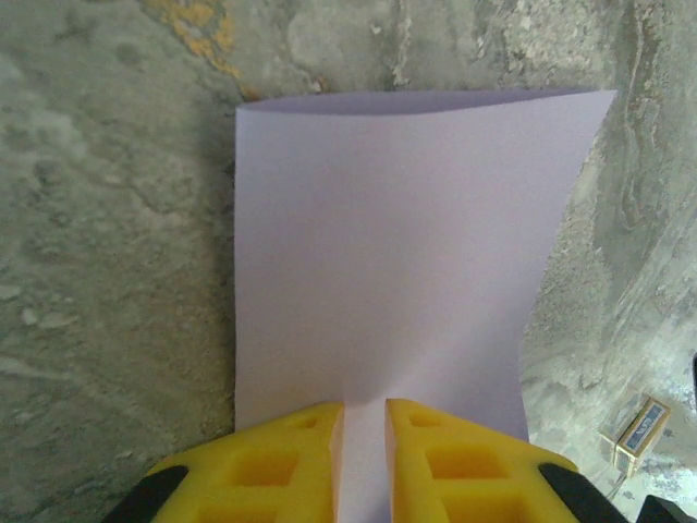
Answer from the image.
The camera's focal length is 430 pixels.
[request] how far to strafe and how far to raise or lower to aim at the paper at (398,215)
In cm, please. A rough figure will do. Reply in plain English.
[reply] Jog 1 centimeter right and 5 centimeters up.
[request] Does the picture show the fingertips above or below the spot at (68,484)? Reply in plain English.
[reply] The fingertips appear above the spot at (68,484) in the picture.
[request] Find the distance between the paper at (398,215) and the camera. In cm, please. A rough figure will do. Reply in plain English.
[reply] About 8 centimeters.
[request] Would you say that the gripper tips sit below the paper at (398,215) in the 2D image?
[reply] Yes.
